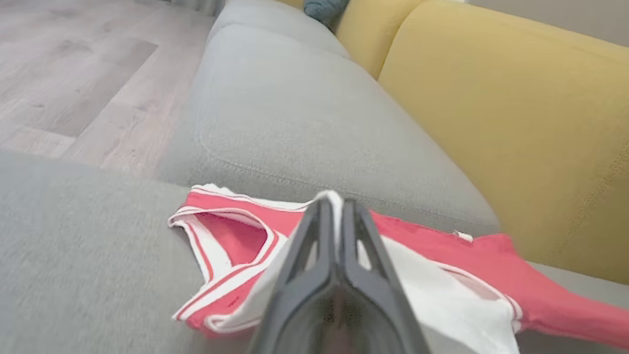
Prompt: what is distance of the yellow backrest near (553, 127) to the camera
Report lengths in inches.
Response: 30.2

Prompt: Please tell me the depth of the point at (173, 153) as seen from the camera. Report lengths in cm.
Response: 67.4

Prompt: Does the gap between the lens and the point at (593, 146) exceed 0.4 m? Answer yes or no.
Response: yes

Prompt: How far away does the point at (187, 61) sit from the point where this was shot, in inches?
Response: 88.6

